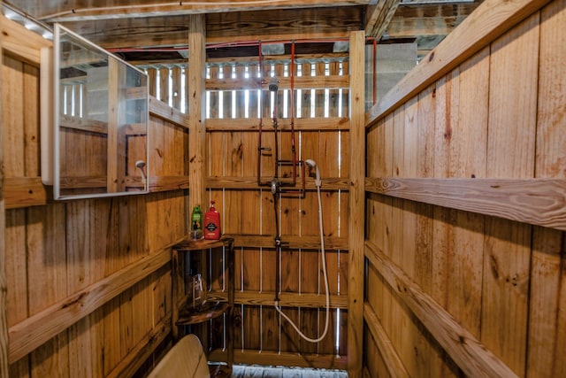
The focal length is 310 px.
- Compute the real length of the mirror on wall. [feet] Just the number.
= 2.0
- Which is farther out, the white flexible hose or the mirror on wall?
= white flexible hose
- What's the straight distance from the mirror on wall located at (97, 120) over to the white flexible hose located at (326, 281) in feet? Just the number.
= 4.8
